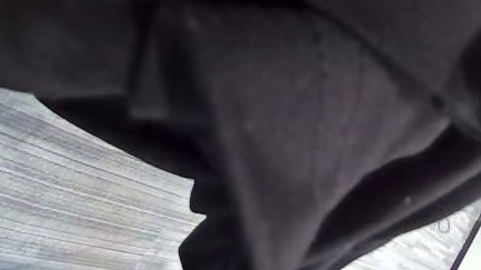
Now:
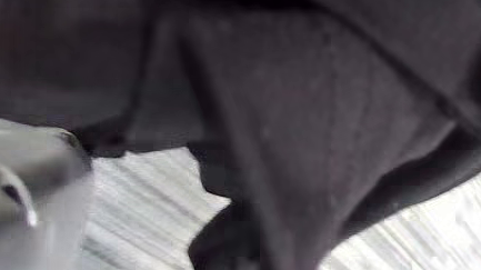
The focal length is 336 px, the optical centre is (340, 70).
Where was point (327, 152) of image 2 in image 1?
moved
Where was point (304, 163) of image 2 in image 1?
moved
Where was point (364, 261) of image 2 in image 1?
hidden
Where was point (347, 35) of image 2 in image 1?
moved
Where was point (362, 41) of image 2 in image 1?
moved
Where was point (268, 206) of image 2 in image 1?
on the gripper
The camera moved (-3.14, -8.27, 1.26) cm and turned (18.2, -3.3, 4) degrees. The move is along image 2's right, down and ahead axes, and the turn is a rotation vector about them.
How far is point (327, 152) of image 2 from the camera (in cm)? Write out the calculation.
Same point in image 1: it moved, so can't triangulate
Estimated depth ≈ 5.9 cm
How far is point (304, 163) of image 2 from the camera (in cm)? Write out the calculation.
Same point in image 1: it moved, so can't triangulate
Estimated depth ≈ 5.8 cm
